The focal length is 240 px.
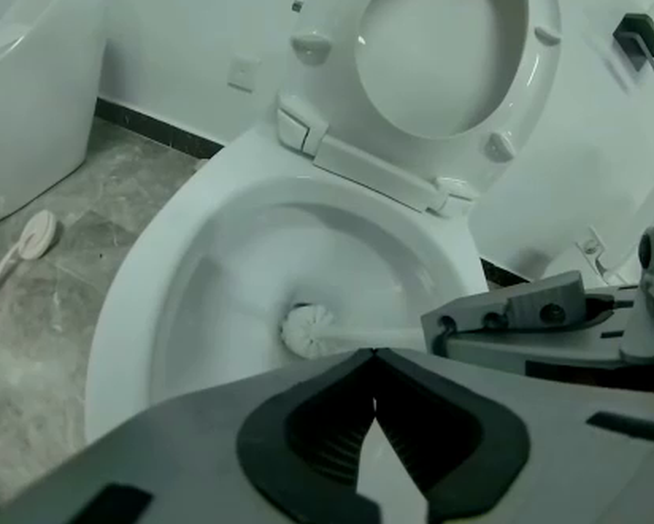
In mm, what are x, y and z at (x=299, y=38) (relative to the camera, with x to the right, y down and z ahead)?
(-44, -258, 214)

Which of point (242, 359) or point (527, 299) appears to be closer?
point (527, 299)

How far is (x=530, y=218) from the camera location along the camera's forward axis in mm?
695

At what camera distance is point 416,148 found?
10.77 inches

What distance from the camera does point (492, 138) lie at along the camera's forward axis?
0.826 feet

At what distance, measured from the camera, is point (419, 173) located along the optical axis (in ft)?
1.002

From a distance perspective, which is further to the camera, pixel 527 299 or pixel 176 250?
pixel 176 250

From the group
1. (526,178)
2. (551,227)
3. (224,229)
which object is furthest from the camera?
(551,227)

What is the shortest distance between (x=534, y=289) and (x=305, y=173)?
0.872 feet

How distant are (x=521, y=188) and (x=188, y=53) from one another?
118.9 centimetres

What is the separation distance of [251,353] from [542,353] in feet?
1.056

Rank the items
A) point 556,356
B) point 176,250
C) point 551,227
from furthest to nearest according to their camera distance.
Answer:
point 551,227 > point 176,250 > point 556,356

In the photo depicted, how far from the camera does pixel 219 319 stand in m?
0.284

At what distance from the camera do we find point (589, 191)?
0.539 meters

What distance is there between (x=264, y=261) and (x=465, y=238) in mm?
308

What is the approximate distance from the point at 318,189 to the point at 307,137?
0.069 meters

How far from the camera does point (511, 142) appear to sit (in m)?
0.245

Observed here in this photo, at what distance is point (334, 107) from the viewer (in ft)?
0.882

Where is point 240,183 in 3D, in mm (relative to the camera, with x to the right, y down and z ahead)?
(-91, -79, 236)

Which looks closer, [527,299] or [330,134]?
[527,299]

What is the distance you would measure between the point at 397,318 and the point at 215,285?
0.265 metres

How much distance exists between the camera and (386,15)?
0.211m

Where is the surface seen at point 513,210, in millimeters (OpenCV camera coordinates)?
(673, -176, 693)
